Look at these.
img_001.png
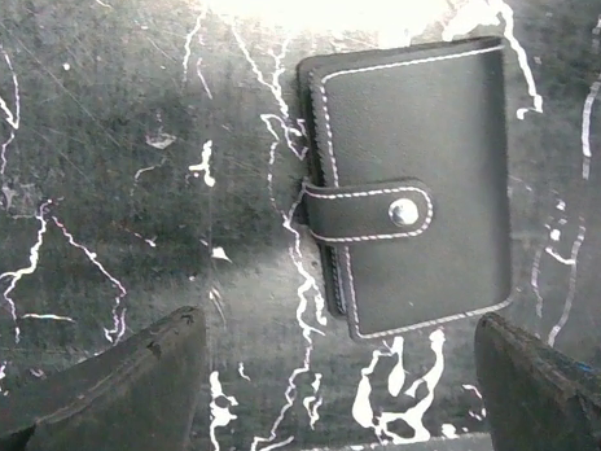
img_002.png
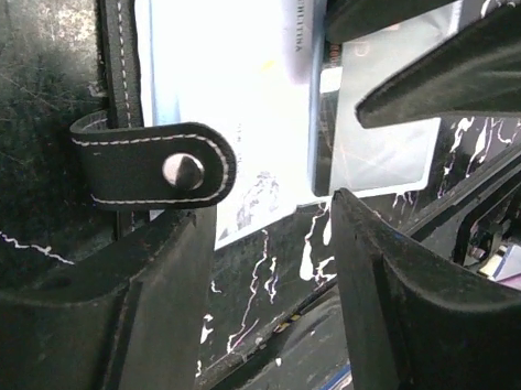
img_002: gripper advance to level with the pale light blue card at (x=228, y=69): 3 centimetres
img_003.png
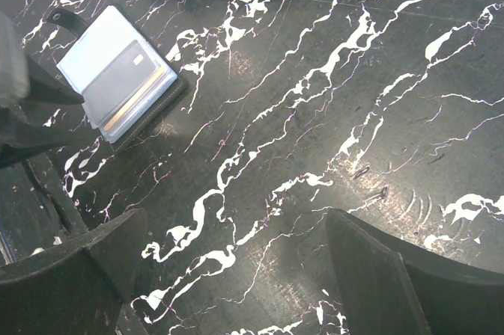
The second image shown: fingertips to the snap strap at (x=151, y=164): 5 centimetres
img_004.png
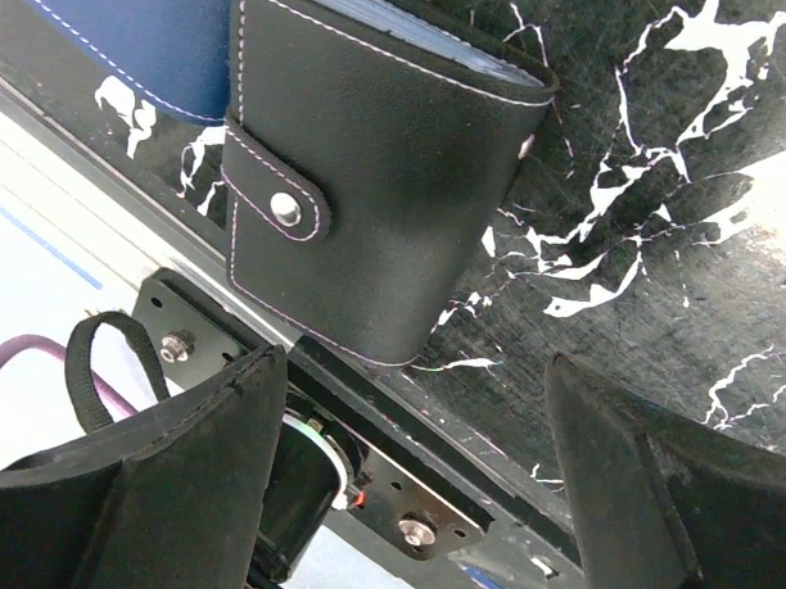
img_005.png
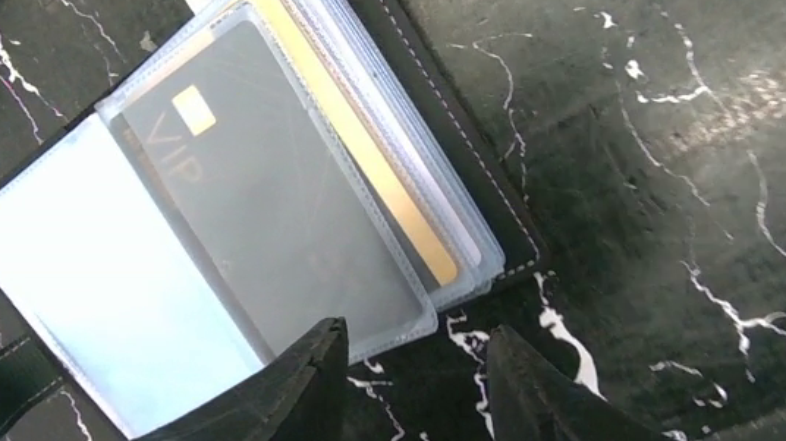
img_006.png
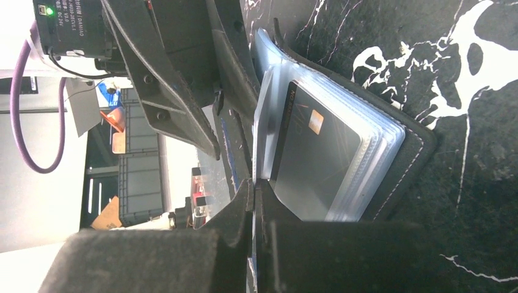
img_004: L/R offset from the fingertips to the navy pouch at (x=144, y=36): Left by 7 centimetres
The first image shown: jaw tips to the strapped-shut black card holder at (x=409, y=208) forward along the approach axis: 6 centimetres
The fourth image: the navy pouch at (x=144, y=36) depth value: 14 centimetres
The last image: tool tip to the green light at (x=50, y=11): 20 centimetres
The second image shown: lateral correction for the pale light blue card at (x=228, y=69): Left
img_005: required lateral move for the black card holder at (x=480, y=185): Right
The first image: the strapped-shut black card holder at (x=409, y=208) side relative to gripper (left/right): Right
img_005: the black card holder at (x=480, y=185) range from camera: 16 centimetres
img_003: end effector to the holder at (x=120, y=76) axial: 21 centimetres
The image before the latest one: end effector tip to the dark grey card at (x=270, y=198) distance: 5 centimetres
